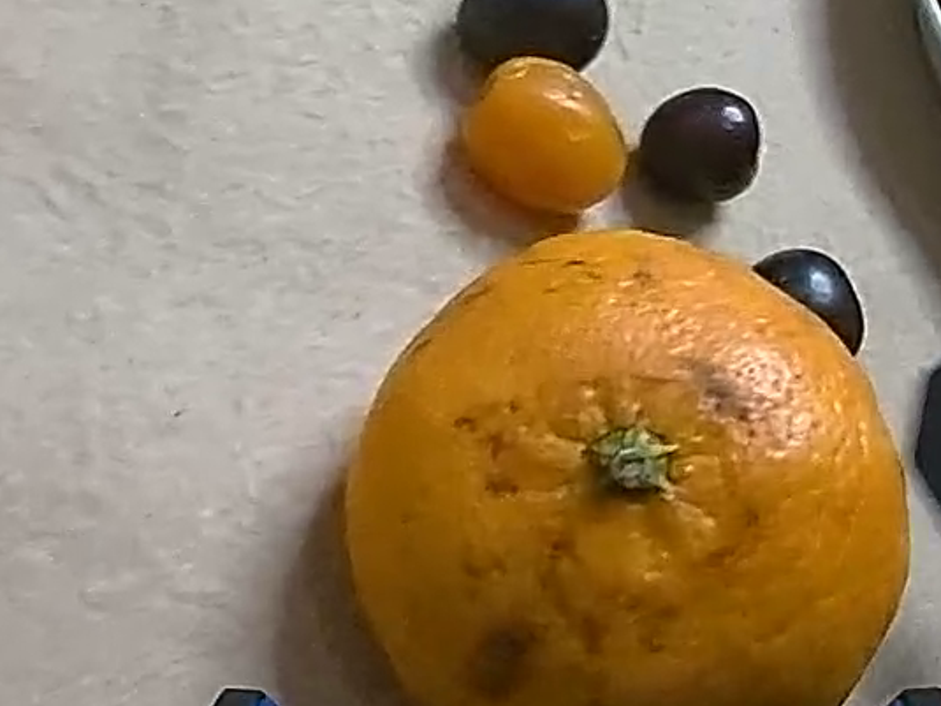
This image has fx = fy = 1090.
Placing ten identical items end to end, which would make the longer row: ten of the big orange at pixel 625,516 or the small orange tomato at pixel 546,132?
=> The big orange.
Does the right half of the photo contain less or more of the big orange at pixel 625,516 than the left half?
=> More.
